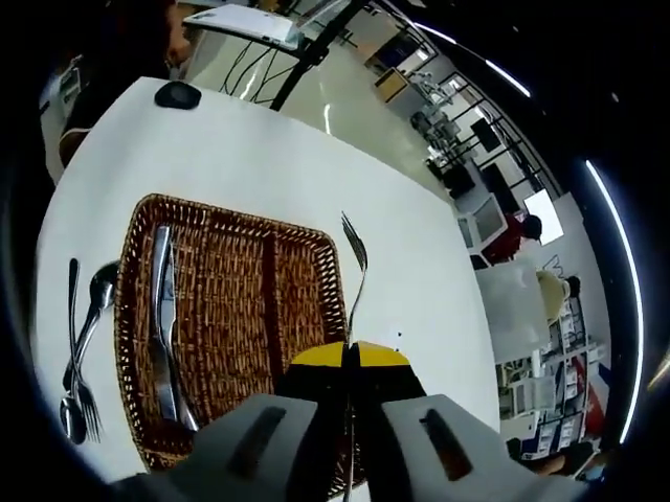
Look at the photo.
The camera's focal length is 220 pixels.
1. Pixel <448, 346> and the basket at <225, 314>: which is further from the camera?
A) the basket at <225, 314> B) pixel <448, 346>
B
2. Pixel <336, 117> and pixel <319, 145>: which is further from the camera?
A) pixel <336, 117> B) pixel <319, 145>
A
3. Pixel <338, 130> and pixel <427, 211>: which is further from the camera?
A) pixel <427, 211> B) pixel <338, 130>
B
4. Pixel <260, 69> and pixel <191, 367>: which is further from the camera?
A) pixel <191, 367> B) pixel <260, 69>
B
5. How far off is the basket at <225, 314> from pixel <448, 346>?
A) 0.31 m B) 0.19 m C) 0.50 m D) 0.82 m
C
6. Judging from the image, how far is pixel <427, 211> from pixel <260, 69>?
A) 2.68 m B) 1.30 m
A
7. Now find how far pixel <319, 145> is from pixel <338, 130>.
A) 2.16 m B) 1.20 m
A
